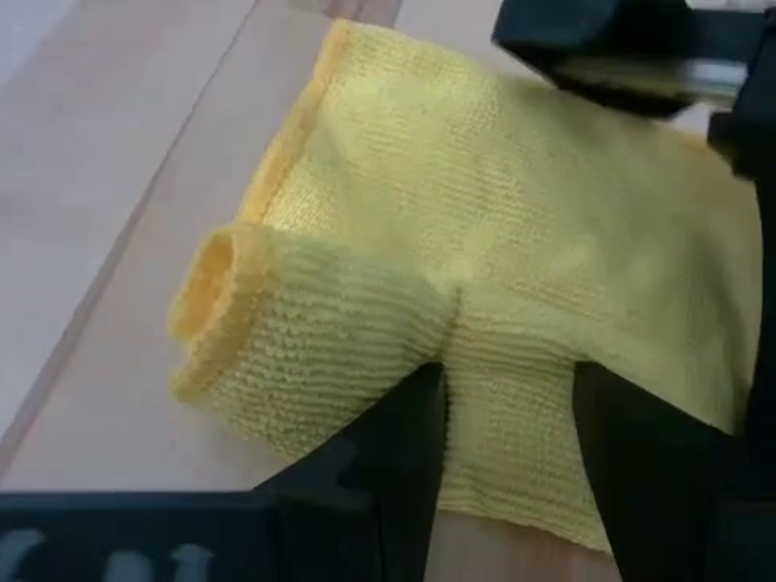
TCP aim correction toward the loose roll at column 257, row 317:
4.3 cm left, 2.2 cm up.
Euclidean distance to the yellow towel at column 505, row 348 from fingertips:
1.0 cm.
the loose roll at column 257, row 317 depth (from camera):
8.7 cm.
